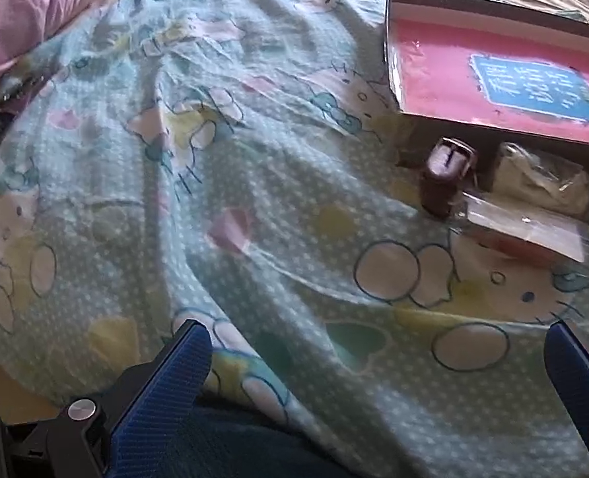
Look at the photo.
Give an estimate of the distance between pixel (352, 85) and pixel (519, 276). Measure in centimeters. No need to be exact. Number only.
19
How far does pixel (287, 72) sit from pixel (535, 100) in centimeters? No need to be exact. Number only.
21
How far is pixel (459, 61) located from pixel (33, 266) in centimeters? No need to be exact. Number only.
38
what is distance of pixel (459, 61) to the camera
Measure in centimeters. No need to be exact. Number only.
32
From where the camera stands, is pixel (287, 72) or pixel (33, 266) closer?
pixel (33, 266)
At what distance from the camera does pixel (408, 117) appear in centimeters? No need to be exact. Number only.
22
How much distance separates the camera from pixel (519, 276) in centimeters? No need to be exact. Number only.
19
